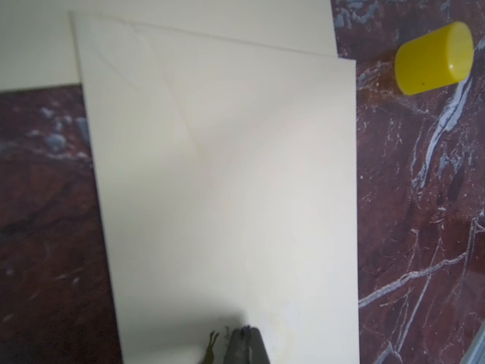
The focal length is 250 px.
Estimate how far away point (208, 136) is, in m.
0.086
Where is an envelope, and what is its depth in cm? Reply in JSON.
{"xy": [221, 121], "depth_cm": 8.8}
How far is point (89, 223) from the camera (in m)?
0.072
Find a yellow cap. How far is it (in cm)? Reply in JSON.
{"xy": [434, 60], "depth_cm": 11.8}
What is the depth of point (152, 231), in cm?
8.0
